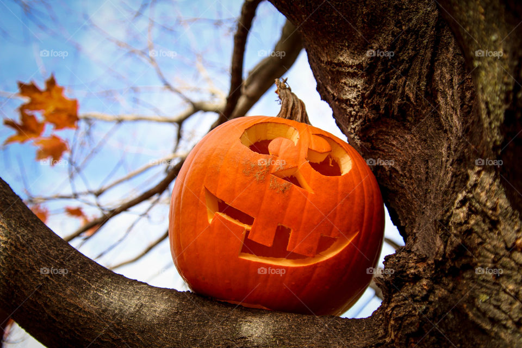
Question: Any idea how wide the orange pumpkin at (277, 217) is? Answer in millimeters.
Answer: 250 millimeters

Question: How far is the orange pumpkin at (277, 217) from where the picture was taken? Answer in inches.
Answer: 23.3 inches

